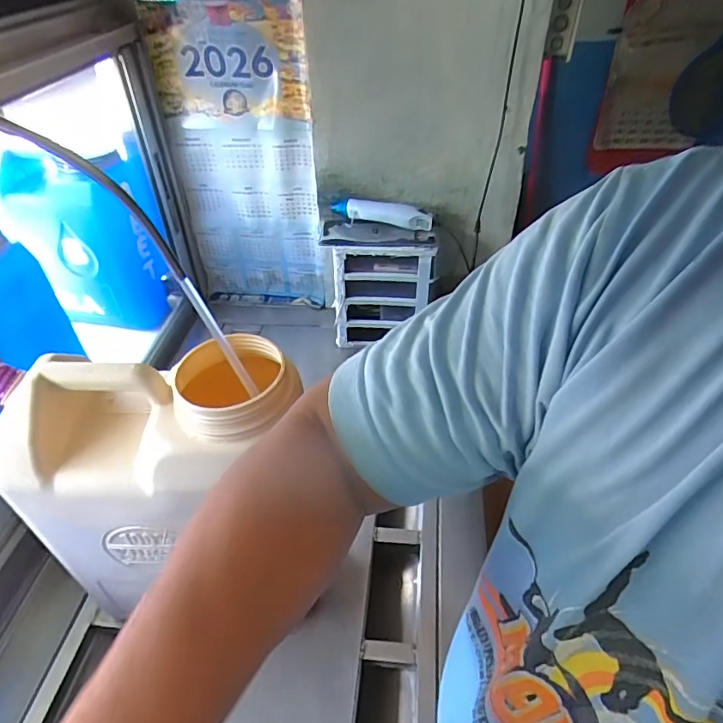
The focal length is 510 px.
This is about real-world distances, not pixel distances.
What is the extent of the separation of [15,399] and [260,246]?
851mm

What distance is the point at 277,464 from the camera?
0.919ft

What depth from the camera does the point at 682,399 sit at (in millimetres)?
188

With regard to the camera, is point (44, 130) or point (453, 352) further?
point (44, 130)

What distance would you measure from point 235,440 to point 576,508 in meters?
0.34

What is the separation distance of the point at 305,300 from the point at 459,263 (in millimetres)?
418

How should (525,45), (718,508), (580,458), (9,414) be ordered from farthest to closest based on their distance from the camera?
(525,45) → (9,414) → (580,458) → (718,508)

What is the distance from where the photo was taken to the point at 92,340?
1.36 m

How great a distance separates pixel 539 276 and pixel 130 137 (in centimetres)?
112.7

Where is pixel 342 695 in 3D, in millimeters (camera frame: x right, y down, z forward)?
(-26, 458, 691)

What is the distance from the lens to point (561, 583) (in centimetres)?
23.8

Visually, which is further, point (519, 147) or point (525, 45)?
point (519, 147)

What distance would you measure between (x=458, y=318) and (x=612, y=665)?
6.84 inches

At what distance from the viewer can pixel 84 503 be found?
1.675ft

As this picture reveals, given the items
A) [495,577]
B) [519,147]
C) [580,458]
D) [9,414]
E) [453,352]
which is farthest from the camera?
[519,147]

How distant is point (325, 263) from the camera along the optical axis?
4.271 ft

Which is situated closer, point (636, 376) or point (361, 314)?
point (636, 376)

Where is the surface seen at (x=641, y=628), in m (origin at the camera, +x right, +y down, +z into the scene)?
(0.117, 0.111, 0.210)

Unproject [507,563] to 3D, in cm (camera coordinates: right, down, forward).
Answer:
(8.2, 11.4, 28.5)

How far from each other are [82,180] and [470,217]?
865mm

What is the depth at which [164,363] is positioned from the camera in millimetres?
1366

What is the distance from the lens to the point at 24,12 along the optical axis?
1019 mm

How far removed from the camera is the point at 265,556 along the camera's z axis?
259 millimetres
